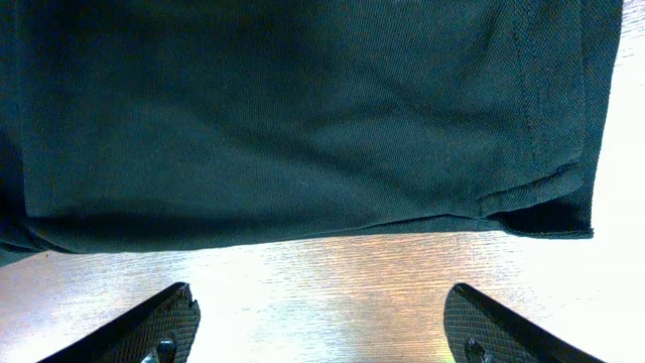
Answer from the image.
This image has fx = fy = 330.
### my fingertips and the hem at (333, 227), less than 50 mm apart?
no

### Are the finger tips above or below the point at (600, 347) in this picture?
above

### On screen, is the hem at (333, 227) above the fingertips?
yes

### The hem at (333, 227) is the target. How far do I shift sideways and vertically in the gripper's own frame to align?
right 7 mm / down 29 mm

